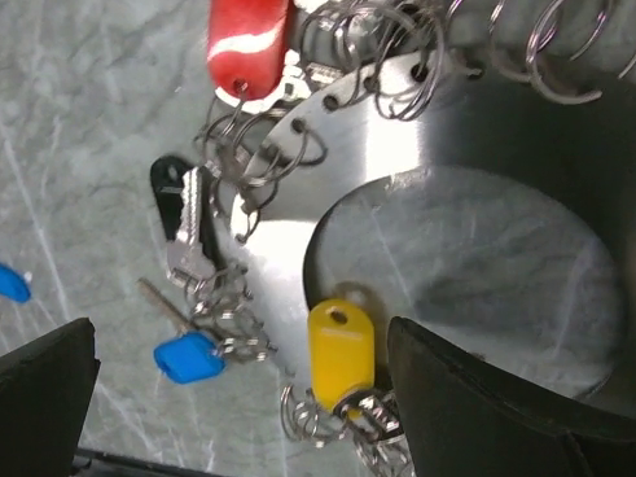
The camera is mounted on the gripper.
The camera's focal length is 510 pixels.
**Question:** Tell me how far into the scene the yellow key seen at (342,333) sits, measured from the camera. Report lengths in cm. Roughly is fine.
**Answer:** I'd say 16 cm.

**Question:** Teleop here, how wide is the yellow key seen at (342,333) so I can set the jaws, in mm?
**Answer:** 22 mm, roughly.

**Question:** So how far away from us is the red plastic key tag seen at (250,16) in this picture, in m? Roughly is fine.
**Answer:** Approximately 0.13 m.

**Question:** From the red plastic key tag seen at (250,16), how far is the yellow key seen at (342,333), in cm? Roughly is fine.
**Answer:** I'd say 10 cm.

